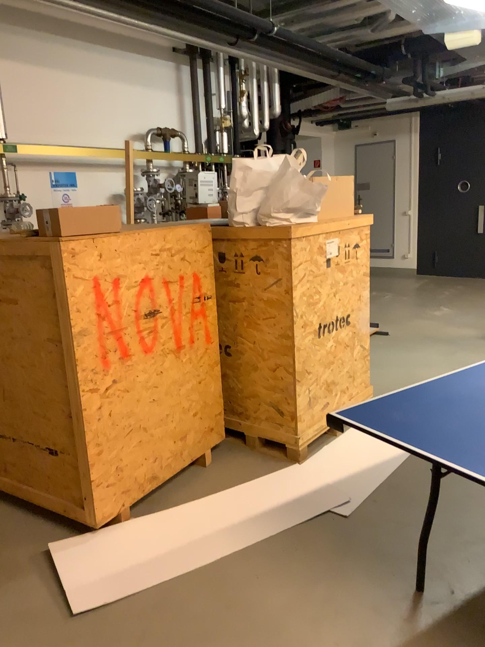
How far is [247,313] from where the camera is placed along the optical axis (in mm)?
3176

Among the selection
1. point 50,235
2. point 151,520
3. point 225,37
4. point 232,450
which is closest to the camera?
point 50,235

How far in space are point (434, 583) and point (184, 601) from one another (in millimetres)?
989

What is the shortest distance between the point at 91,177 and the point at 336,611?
3572mm

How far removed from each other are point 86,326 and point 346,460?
67.3 inches

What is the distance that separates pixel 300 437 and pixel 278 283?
94 centimetres

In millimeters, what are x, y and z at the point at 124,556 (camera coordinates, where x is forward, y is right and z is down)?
(2342, -513, 1045)

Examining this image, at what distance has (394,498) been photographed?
8.91ft

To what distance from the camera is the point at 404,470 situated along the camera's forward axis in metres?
2.97

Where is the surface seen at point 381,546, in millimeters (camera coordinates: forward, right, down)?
(2365, 617, 1010)

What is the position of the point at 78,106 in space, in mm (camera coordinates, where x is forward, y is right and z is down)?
(4211, -1279, -1648)

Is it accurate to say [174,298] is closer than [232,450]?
Yes

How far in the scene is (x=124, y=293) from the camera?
2.50m

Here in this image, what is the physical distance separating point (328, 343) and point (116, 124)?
8.83 feet

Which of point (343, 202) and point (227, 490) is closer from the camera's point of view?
point (227, 490)

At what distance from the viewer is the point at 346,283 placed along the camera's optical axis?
135 inches

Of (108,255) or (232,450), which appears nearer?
(108,255)

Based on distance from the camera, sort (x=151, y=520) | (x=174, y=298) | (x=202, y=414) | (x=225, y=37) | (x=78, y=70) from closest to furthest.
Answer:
(x=151, y=520)
(x=174, y=298)
(x=202, y=414)
(x=78, y=70)
(x=225, y=37)

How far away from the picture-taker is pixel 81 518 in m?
2.53

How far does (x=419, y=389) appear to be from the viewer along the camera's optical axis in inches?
84.3

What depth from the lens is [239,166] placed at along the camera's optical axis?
3.01 m

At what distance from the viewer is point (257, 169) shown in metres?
2.95

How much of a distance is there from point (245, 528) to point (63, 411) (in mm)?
1007
